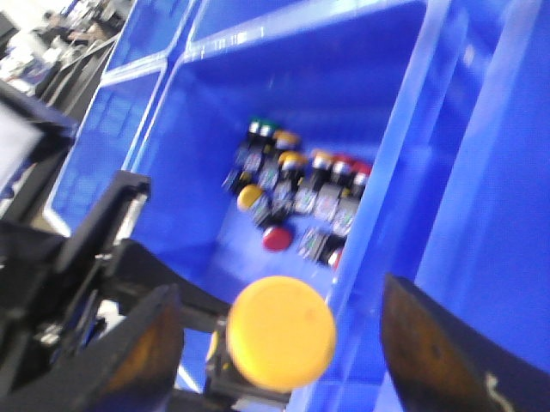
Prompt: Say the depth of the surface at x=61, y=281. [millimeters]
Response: 176 millimeters

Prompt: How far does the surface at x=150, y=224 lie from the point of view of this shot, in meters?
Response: 0.559 meters

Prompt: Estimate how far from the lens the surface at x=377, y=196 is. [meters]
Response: 0.215 meters

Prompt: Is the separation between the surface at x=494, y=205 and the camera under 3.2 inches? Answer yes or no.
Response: No

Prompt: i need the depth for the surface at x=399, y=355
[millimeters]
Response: 104 millimeters

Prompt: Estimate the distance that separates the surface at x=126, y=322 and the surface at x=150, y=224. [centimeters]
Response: 48.6 centimeters

